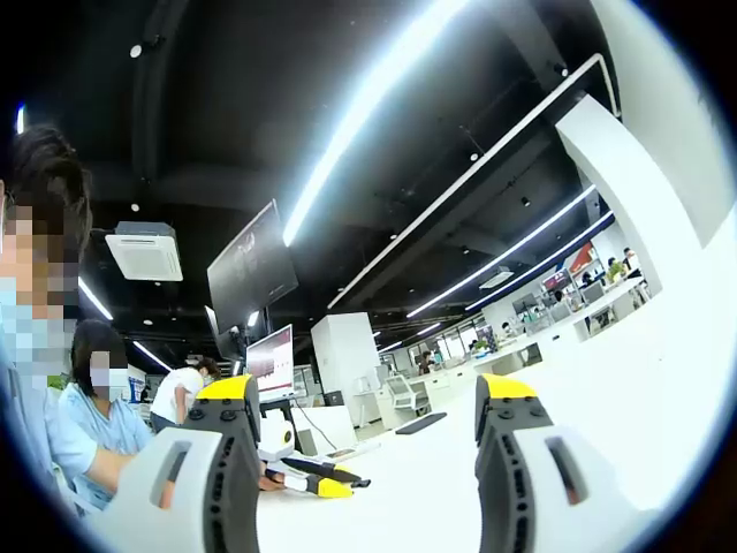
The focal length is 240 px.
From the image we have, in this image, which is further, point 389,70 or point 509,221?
point 509,221

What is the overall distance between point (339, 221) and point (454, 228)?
6.062ft

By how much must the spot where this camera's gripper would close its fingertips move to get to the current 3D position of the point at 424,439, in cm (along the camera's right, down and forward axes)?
(11.6, 31.6, 31.7)

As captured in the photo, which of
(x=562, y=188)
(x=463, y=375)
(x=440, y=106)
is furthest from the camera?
(x=562, y=188)

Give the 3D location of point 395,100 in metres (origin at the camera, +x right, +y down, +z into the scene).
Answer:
(0.250, -1.570, 1.782)

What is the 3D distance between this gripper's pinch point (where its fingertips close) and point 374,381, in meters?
4.588

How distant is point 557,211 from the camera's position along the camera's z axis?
3.625 meters

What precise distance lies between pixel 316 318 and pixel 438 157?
13.795 ft

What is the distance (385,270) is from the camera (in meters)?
4.094

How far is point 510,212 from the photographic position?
355.2 centimetres

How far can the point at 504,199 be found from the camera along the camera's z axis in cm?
322.6

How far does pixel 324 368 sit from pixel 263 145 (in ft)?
14.821

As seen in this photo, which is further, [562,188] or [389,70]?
[562,188]

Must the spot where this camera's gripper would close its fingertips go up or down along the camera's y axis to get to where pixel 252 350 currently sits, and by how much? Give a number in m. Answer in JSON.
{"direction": "down", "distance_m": 0.283}

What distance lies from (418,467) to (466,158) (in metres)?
3.026

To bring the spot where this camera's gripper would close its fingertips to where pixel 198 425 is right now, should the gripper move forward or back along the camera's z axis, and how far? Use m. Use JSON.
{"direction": "back", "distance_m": 0.072}

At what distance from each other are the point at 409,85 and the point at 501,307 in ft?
16.278

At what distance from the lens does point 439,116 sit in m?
1.989

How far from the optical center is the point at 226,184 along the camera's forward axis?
2.027 metres

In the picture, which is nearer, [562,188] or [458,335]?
[562,188]

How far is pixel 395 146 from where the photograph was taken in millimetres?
2244

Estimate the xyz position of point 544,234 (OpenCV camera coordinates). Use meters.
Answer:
(3.936, -0.891, 4.340)

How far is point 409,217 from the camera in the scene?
327.4 cm

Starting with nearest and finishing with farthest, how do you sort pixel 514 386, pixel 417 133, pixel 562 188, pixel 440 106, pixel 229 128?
pixel 514 386, pixel 229 128, pixel 440 106, pixel 417 133, pixel 562 188

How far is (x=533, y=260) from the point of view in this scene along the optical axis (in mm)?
5142

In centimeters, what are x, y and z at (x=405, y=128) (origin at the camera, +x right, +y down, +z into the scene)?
(37.5, -143.9, 206.9)

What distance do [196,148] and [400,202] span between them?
2.430 metres
